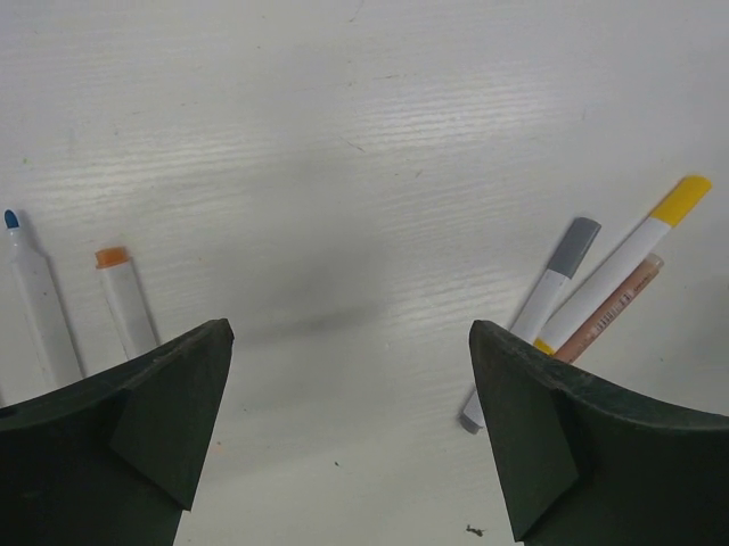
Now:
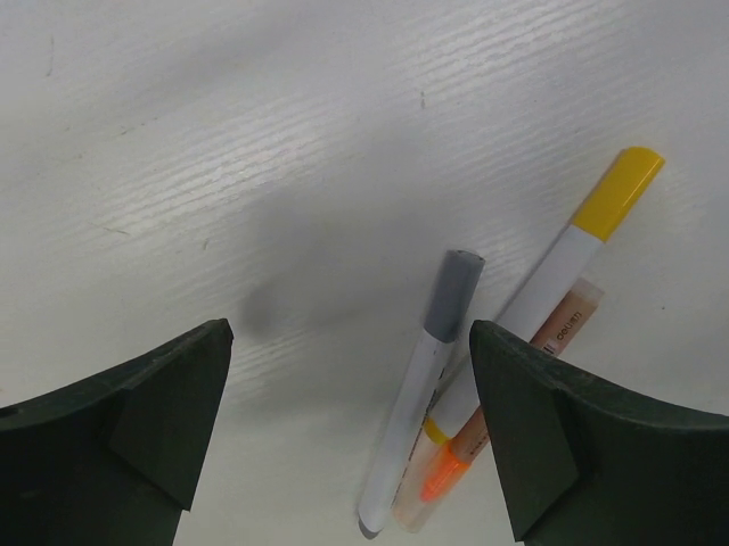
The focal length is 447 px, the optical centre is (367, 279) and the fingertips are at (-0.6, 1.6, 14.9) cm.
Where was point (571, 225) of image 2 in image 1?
[650, 216]
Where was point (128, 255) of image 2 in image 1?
[358, 168]
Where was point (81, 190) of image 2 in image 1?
[342, 109]
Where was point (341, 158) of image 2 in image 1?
[527, 137]
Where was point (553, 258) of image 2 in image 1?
[639, 234]
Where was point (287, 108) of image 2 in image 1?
[504, 94]
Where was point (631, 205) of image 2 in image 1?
[690, 209]
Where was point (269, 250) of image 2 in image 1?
[461, 189]
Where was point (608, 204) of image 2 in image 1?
[676, 206]
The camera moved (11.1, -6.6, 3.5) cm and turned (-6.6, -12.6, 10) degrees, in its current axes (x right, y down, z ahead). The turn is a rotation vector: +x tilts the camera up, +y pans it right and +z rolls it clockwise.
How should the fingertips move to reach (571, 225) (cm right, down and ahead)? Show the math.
Same point in image 1: (650, 216)
Lens distortion: small
Without the rotation = (650, 216) rotated by (6.6, 12.6, -10) degrees = (801, 75)
Parallax in x = 801 - 571 = 230 px
Pixels from centre = 801 - 367 = 434 px
Depth = (focal length * move right - pixels from centre * move ahead) / parallax = (447 * 11.1 - 434 * 3.5) / 230 = (4961.7 - 1519) / 230 = 3442.7 / 230 = 15.0 cm
Right of the camera = (x - centre x) * depth / focal length = (571 - 367) * 15.0 / 447 = 6.8 cm
Down from the camera = (y - centre y) * depth / focal length = (225 - 279) * 15.0 / 447 = -1.8 cm
Offset = (right, down, depth) - fingertips = (6.8, -1.8, 15.0) - (-0.6, 1.6, 14.9) = (7.4, -3.4, 0.1) cm
Between the fingers? no
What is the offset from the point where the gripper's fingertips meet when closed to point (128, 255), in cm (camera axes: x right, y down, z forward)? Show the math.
Same point in image 1: (358, 168)
Lens distortion: small
Without the rotation = (358, 168) rotated by (6.6, 12.6, -10) degrees = (434, 104)
Parallax in x = 434 - 128 = 306 px
Pixels from centre = 434 - 367 = 67 px
Depth = (focal length * move right - pixels from centre * move ahead) / parallax = (447 * 11.1 - 67 * 3.5) / 306 = (4961.7 - 234.5) / 306 = 4727.2 / 306 = 15.4 cm
Right of the camera = (x - centre x) * depth / focal length = (128 - 367) * 15.4 / 447 = -8.2 cm
Down from the camera = (y - centre y) * depth / focal length = (255 - 279) * 15.4 / 447 = -0.8 cm
Offset = (right, down, depth) - fingertips = (-8.2, -0.8, 15.4) - (-0.6, 1.6, 14.9) = (-7.6, -2.4, 0.5) cm
Between the fingers? no
